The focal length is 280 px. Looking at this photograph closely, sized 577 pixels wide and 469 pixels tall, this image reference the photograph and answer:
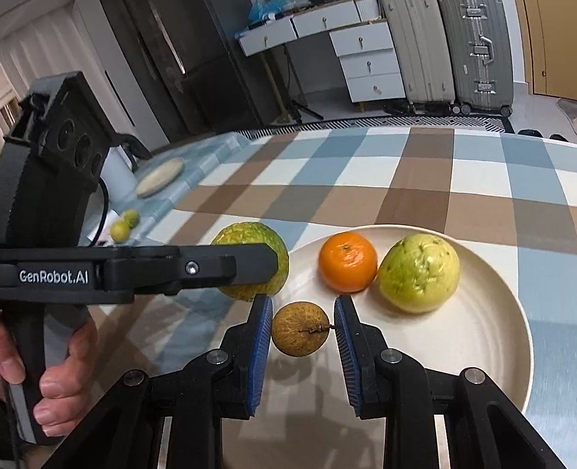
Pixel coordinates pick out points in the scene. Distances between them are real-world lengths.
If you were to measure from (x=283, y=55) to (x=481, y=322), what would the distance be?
7.344ft

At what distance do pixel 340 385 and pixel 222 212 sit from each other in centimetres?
27.3

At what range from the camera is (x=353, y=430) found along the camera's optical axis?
0.128m

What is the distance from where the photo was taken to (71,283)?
0.079 m

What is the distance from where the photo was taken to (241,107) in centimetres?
187.3

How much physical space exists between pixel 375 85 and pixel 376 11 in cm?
46.4

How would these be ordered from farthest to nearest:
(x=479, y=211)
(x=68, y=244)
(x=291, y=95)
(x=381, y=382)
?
(x=291, y=95)
(x=479, y=211)
(x=68, y=244)
(x=381, y=382)

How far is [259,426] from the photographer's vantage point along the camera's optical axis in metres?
0.148

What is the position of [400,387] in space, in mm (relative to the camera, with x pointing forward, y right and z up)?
(62, 30, -41)

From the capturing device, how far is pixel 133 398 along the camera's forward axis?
0.059 m

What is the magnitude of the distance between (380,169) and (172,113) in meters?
2.576

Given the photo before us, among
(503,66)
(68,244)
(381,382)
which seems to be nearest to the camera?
(381,382)

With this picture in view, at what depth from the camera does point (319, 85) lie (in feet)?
6.429

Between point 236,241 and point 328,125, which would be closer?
point 236,241

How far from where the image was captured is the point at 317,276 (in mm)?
219

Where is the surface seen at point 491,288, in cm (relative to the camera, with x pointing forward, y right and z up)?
(13.7, 12.5, -3.3)

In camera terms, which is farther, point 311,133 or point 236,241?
point 311,133

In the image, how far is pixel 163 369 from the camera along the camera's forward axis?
209 millimetres

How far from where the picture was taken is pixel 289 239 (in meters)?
0.277

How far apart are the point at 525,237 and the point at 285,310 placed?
8.02 inches

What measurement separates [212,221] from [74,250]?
0.279 metres

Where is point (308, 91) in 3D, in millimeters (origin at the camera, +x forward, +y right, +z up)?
(2040, 153, 1149)

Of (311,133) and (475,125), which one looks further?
(475,125)
